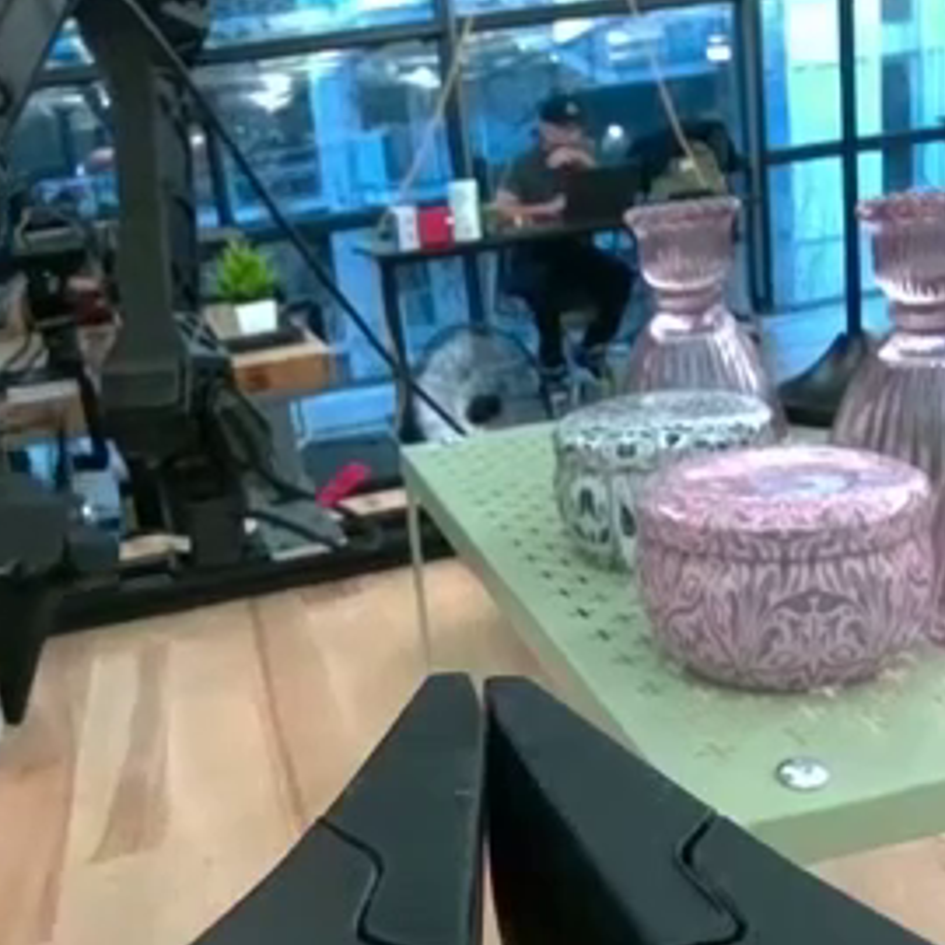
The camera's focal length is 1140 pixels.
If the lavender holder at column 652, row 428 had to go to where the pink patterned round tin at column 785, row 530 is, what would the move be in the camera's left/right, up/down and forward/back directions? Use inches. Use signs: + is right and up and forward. 0.3, -1.1, -3.1
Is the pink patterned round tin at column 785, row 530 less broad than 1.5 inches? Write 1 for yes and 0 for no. 0
